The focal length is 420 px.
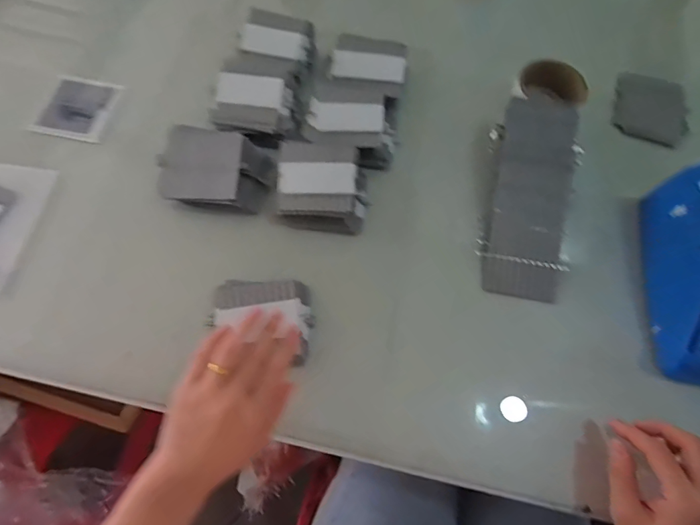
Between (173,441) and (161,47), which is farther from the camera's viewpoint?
(161,47)

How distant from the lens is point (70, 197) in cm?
48.4

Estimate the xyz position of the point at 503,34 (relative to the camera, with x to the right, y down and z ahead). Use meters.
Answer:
(0.358, -0.532, 0.968)

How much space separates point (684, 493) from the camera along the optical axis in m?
0.323

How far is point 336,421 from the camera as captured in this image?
15.78 inches

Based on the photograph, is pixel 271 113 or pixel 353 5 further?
pixel 353 5

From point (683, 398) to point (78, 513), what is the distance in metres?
0.803

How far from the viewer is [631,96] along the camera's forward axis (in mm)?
619

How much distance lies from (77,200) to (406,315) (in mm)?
408

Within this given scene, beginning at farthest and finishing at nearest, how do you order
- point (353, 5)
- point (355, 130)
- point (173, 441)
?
point (353, 5) → point (355, 130) → point (173, 441)

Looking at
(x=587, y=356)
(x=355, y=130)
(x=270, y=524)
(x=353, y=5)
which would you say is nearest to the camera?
(x=587, y=356)

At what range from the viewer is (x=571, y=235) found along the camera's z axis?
465mm

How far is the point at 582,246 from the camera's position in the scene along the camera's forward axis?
1.519ft

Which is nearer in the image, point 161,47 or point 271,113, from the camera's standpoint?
point 271,113

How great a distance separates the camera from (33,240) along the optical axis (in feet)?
1.525

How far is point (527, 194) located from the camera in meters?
0.461

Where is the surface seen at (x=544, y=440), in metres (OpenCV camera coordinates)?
(0.207, 0.190, 0.443)

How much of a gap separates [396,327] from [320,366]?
4.74 inches

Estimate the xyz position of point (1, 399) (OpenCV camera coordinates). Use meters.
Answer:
(-0.531, 0.209, 0.633)

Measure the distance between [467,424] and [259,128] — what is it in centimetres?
42.2

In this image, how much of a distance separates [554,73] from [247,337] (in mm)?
482

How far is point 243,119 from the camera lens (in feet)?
1.659

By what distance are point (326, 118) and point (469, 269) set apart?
0.798ft
